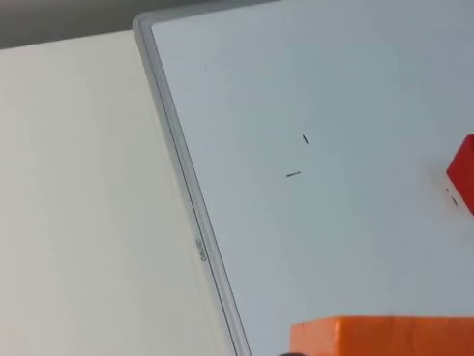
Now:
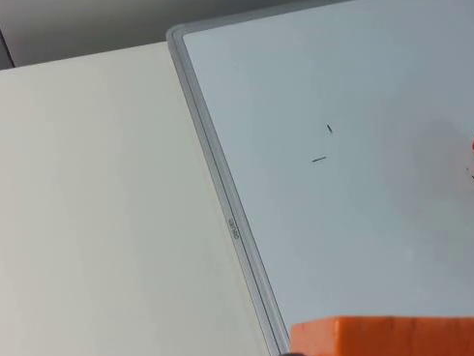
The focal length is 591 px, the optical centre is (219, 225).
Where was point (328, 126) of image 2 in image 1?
[304, 137]
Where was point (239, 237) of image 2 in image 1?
[207, 259]
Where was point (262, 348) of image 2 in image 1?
out of view
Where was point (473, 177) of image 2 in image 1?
[451, 198]
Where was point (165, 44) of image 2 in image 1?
[132, 34]
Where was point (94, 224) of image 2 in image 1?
[51, 241]
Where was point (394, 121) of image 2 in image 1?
[372, 133]
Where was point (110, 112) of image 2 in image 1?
[71, 111]
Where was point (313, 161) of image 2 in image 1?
[287, 176]
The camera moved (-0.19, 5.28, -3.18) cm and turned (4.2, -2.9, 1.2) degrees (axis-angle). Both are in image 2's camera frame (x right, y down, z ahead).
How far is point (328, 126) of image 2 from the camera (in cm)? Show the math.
Match in image 1: (304, 137)
Lens distortion: small
With the camera's turn undone = (304, 137) rotated by (-4.2, 2.9, -1.2) degrees = (333, 178)
Parallax in y = 178 - 126 = 52 px
Pixels from centre = 178 - 225 = -47 px
Depth = (focal length * move down - pixels from centre * move ahead) / parallax = (591 * 5.28 - (-47) * (-3.18)) / 52 = (3120.48 - 149.46) / 52 = 2971.02 / 52 = 57.1 cm
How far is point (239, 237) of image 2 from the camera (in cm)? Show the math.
Match in image 1: (207, 259)
Lens distortion: small
With the camera's turn undone = (207, 259) rotated by (-4.2, 2.9, -1.2) degrees = (238, 303)
Parallax in y = 303 - 237 = 66 px
Pixels from centre = 303 - 225 = 78 px
Depth = (focal length * move down - pixels from centre * move ahead) / parallax = (591 * 5.28 - 78 * (-3.18)) / 66 = (3120.48 - (-248.04)) / 66 = 3368.52 / 66 = 51.0 cm
